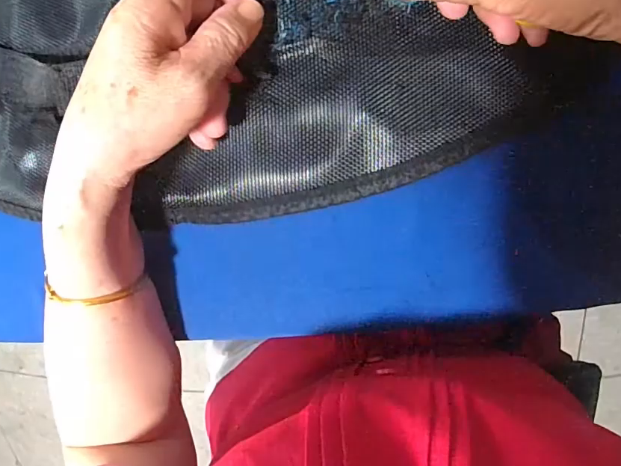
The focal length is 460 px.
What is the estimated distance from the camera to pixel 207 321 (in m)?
0.29

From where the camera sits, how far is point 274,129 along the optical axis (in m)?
0.25

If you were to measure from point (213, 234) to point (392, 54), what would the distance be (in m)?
0.15

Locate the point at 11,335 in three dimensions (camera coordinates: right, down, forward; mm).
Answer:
(-253, 83, 320)

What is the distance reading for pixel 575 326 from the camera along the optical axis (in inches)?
37.12

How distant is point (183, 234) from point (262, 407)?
0.16 m

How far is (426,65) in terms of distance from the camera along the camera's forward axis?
0.751 ft

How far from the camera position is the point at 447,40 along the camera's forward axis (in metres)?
0.22

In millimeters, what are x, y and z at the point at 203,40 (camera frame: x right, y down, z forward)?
(-48, -89, 193)

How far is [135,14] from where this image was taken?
172 millimetres

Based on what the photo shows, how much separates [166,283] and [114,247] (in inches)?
2.54

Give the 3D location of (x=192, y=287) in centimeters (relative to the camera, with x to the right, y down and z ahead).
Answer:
(-7.6, 3.4, 28.6)

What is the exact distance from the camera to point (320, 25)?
0.752 ft

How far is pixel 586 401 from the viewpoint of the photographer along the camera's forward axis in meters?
0.37

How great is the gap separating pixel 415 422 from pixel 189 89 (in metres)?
0.18

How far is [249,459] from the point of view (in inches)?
7.66

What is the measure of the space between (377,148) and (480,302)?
112 millimetres
